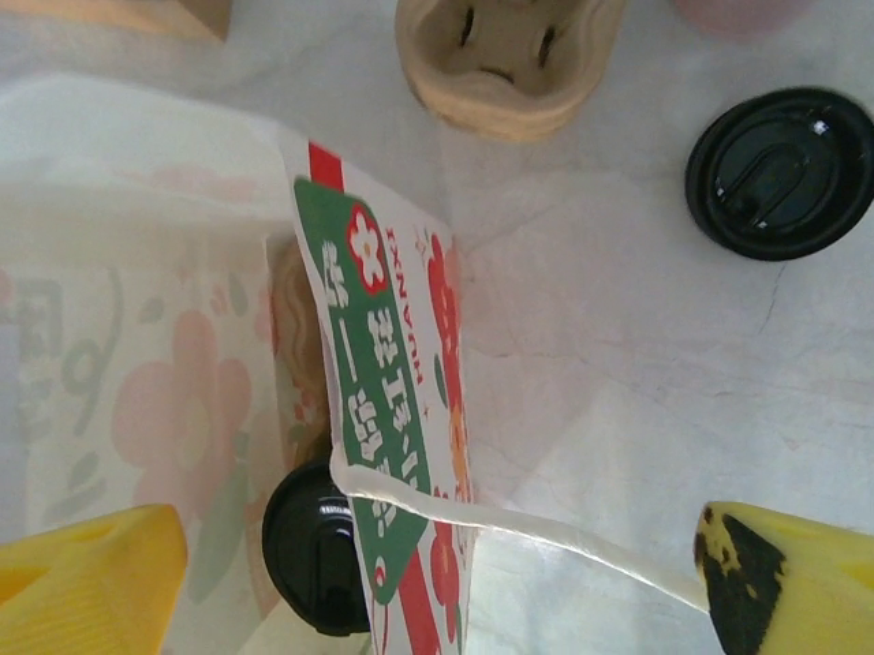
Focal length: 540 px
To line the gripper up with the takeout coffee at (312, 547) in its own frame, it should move 58 mm to the left and 132 mm down.
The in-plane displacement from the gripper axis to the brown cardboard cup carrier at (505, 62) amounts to 39 mm to the right and 75 mm up.
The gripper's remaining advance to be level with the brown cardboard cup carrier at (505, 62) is 267 mm.
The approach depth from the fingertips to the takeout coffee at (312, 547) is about 113 mm.
